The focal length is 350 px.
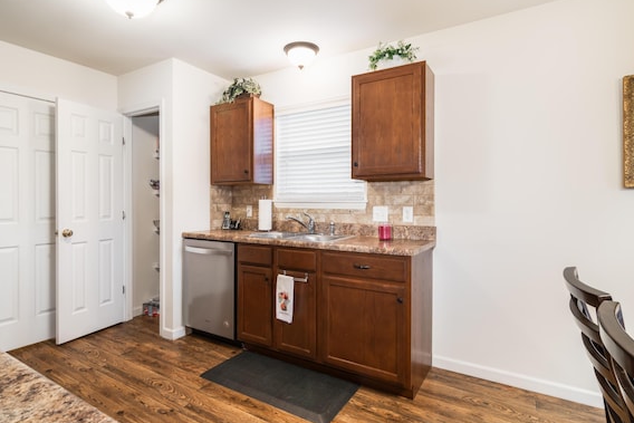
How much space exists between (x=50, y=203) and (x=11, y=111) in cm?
82

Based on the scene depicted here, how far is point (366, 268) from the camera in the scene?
2.29m

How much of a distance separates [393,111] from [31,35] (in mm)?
2859

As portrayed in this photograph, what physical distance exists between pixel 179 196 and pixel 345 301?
5.97ft

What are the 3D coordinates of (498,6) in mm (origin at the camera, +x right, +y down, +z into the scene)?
(1192, -1354, 2312)

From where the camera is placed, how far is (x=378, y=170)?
254cm

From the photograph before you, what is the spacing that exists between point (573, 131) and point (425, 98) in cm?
92

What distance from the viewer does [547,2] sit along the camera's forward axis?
2.28m

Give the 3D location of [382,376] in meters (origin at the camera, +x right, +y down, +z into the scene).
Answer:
(0.41, 1.05, 2.25)

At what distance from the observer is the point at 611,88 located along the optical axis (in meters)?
2.15

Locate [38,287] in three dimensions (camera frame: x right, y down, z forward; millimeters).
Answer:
(-2463, 670, 2982)

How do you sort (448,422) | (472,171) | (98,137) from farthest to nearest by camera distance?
(98,137) → (472,171) → (448,422)

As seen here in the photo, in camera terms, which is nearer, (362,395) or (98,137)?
(362,395)

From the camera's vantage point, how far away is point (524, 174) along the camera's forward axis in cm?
238

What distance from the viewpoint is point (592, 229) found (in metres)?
2.21

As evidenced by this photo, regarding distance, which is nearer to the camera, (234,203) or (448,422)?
(448,422)

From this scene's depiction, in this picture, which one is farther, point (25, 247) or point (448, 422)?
point (25, 247)

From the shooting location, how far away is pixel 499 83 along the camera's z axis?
8.00ft

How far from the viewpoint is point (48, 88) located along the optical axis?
3.02 metres

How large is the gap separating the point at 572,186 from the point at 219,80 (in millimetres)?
3171

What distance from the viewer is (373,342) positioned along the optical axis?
89.8 inches

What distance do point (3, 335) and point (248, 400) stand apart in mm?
2204

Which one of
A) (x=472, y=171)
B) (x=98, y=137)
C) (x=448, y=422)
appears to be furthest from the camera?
(x=98, y=137)
